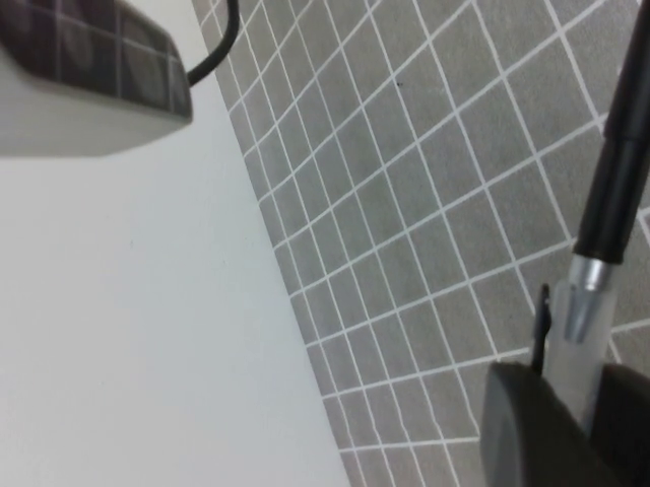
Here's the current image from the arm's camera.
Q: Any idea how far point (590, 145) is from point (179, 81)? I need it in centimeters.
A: Roughly 23.7 cm.
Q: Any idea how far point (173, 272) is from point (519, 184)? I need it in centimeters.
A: Roughly 26.0 cm.
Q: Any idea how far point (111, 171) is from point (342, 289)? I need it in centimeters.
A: Roughly 19.6 cm.
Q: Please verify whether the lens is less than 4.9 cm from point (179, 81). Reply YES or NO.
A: NO
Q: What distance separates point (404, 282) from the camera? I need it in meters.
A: It's roughly 0.405 m from the lens.
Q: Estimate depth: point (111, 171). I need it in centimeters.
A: It's 46.3 cm away.
